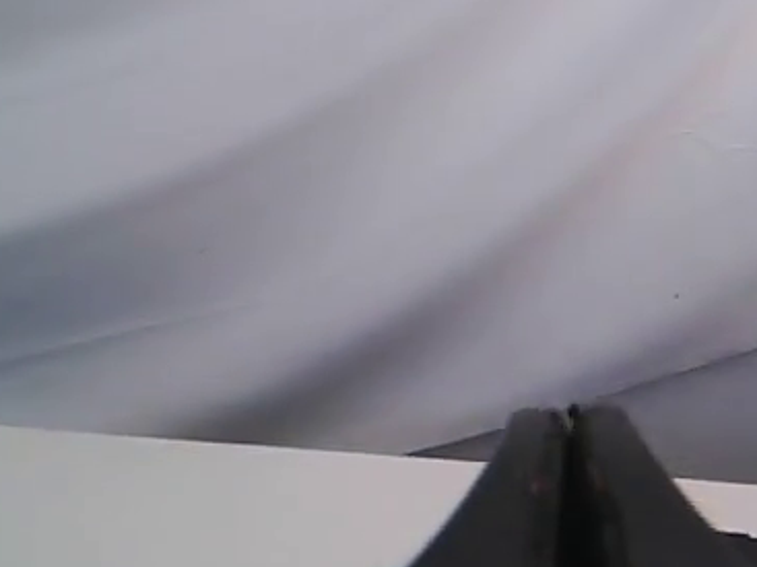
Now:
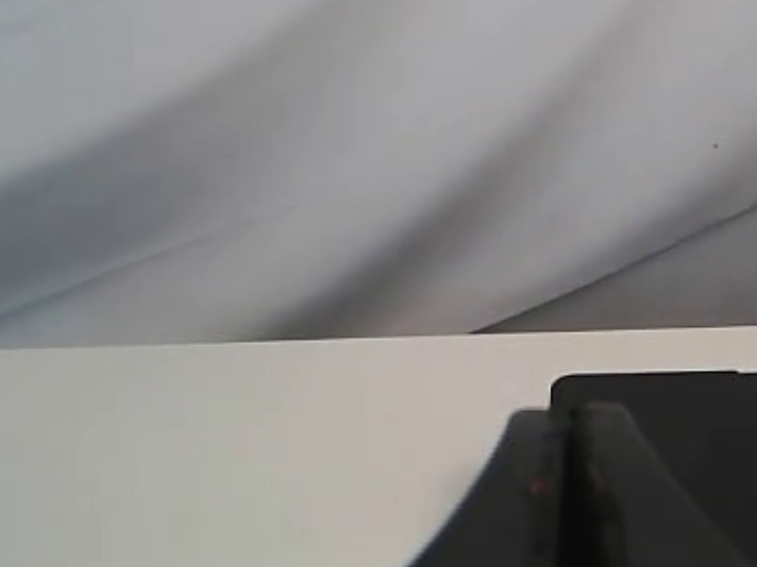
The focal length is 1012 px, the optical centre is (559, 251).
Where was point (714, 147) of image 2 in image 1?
[679, 298]
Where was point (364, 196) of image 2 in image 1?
[329, 303]
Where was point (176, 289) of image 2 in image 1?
[125, 372]
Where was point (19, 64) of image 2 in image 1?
[11, 133]
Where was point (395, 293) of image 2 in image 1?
[345, 403]
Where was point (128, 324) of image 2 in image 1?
[70, 402]
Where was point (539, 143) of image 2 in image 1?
[509, 272]
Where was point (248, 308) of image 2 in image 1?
[195, 400]
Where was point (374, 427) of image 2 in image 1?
[304, 540]
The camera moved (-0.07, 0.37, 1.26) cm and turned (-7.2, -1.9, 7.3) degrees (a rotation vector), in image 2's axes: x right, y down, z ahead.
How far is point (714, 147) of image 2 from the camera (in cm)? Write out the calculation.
Match in image 1: (679, 298)
Lens distortion: small
Corrected for the turn = (679, 298) rotated by (7.2, 1.9, -7.3) degrees = (710, 153)
Parallax in y = 153 - 147 = 6 px, too small to triangulate
Depth ≈ 92.0 cm
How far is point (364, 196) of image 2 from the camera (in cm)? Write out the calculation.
Match in image 1: (329, 303)
Lens distortion: small
Corrected for the turn = (329, 303) rotated by (7.2, 1.9, -7.3) degrees = (364, 203)
Parallax in y = 203 - 196 = 7 px, too small to triangulate
Depth ≈ 90.0 cm
